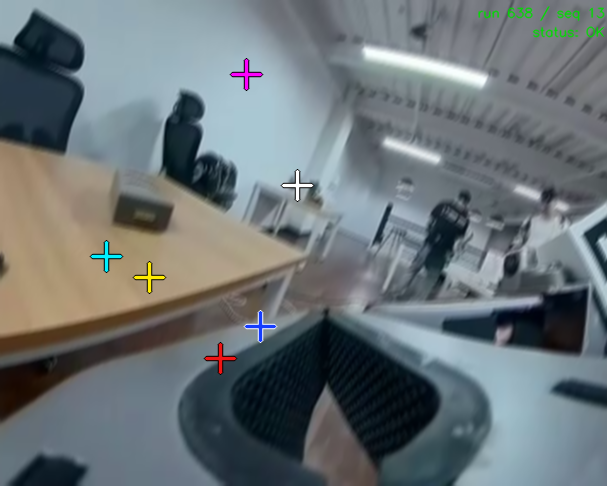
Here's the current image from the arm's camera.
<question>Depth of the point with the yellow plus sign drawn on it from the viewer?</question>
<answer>The image puts the point with the yellow plus sign drawn on it at a depth of 37.1 centimetres.</answer>
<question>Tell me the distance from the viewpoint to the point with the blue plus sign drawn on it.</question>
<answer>In this image, the depth of the point with the blue plus sign drawn on it is roughly 10.1 centimetres.</answer>
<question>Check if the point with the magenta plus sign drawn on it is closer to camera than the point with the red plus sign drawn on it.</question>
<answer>nope</answer>
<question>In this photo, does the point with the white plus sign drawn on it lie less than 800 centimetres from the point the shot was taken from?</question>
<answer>yep</answer>
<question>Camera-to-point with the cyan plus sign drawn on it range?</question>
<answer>Measured from the camera, the point with the cyan plus sign drawn on it is 35.7 centimetres away.</answer>
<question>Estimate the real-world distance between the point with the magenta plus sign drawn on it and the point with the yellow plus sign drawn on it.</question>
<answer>The Euclidean distance from the point with the magenta plus sign drawn on it to the point with the yellow plus sign drawn on it measures 243.5 centimetres.</answer>
